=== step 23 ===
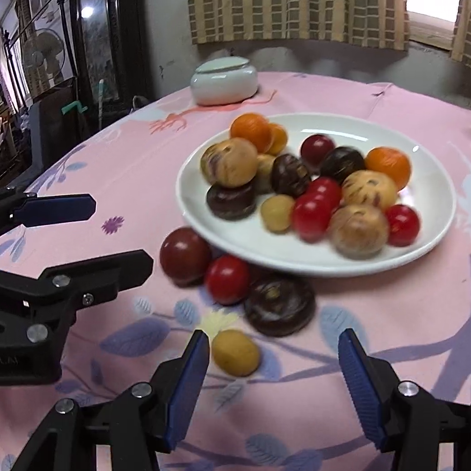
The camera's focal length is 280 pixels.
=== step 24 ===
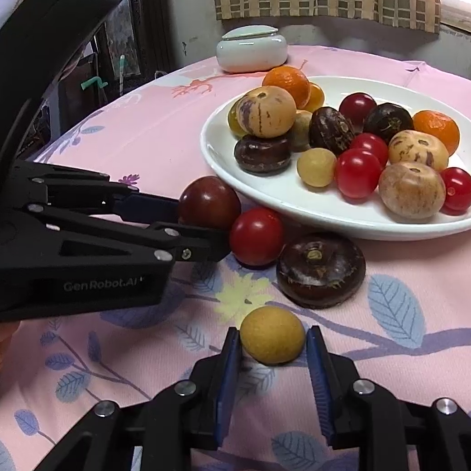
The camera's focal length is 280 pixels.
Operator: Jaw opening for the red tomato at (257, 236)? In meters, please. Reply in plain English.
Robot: 0.029 metres
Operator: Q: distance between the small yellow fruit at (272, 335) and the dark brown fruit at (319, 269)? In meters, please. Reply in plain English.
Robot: Roughly 0.038 metres in a straight line.
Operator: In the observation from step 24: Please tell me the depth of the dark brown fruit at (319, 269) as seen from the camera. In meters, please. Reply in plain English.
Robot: It's about 0.128 metres away.
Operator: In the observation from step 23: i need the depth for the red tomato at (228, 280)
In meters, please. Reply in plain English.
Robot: Roughly 0.170 metres from the viewpoint.
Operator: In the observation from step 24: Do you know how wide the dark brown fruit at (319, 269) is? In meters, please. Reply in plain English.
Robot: 0.043 metres
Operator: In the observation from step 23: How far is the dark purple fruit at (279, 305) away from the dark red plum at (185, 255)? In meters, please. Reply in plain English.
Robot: About 0.070 metres apart.
